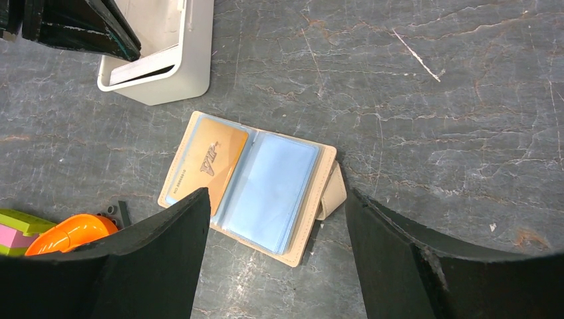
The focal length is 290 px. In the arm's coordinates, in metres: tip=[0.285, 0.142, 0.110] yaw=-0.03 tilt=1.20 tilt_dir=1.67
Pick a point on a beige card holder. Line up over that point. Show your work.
Beige card holder: pixel (326, 193)
Going straight down, the gripper lands at: (311, 211)
Offset right in the picture: about 0.012 m
Offset up in the picture: about 0.014 m
Picture right, in the arm's axes = (cos(yaw), sin(yaw)) = (cos(-0.03), sin(-0.03)) = (1.000, -0.030)
Picture up, in the arm's axes = (-sin(yaw), cos(yaw)) = (0.030, 1.000)
Move = offset right * picture right + offset up * picture up = 0.012 * (1.000, -0.030) + 0.014 * (0.030, 1.000) = (0.012, 0.014) m
Goal = tip + move = (0.285, 0.142) + (0.012, 0.014) = (0.297, 0.156) m
Distance to move = sqrt(0.012^2 + 0.014^2) = 0.018 m
Lined up already (within 0.02 m)? 0.018 < 0.02, so yes
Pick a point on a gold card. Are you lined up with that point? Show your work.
Gold card: pixel (206, 169)
Going straight down, the gripper lands at: (311, 211)
Offset right in the picture: about -0.102 m
Offset up in the picture: about 0.044 m
Picture right, in the arm's axes = (cos(yaw), sin(yaw)) = (cos(-0.03), sin(-0.03)) = (1.000, -0.030)
Picture up, in the arm's axes = (-sin(yaw), cos(yaw)) = (0.030, 1.000)
Move = offset right * picture right + offset up * picture up = -0.102 * (1.000, -0.030) + 0.044 * (0.030, 1.000) = (-0.101, 0.047) m
Goal = tip + move = (0.285, 0.142) + (-0.101, 0.047) = (0.184, 0.189) m
Distance to move = sqrt((-0.101)^2 + 0.047^2) = 0.111 m
Lined up (within 0.02 m)? 0.111 >= 0.02, so no
